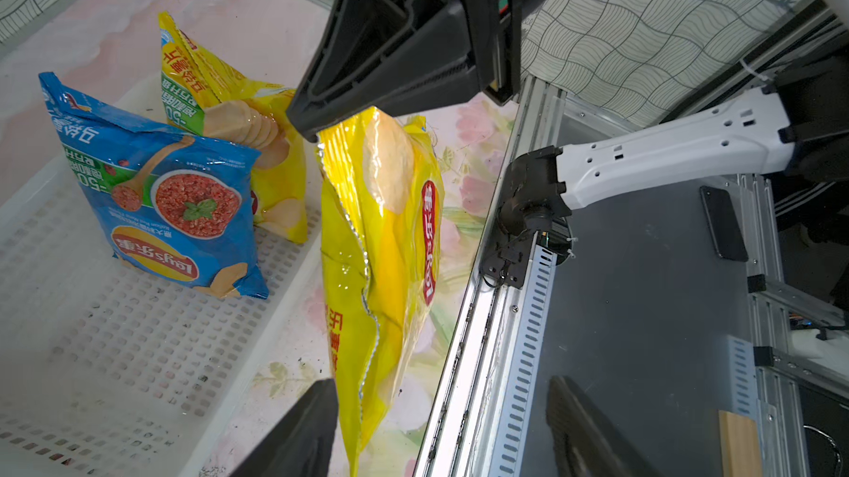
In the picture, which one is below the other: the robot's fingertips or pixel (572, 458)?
Pixel (572, 458).
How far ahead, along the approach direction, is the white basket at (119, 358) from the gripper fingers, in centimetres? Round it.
18 centimetres.
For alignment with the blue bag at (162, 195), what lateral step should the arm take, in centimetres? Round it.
Left 23 centimetres.
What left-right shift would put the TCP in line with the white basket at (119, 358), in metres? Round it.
Left 0.35 metres.
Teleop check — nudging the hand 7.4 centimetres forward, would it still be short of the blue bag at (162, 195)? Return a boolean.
True
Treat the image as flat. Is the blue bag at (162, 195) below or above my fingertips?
Above.
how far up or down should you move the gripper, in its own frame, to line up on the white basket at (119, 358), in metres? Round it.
Down 0.20 metres.
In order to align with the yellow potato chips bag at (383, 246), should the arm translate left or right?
Left.
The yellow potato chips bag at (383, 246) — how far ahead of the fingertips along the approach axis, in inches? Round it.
2 inches.
